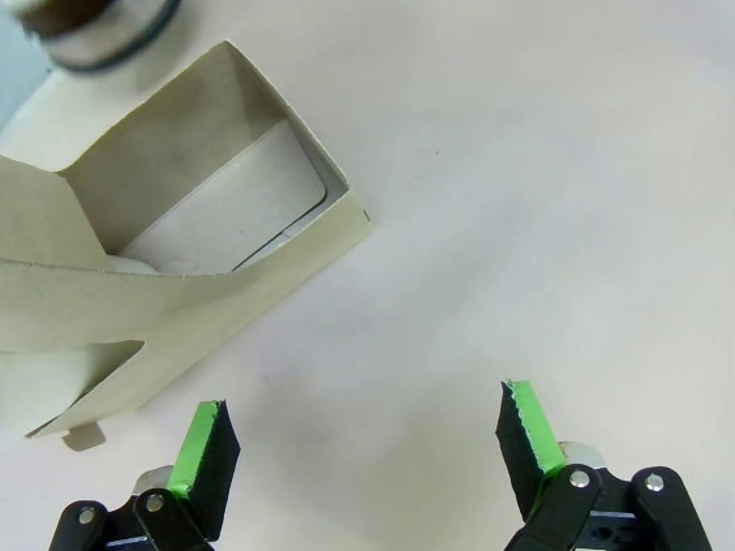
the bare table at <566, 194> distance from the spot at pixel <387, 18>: 15 centimetres
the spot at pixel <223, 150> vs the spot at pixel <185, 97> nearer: the spot at pixel <185, 97>
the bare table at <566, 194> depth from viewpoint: 24 centimetres
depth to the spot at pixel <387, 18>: 26 centimetres
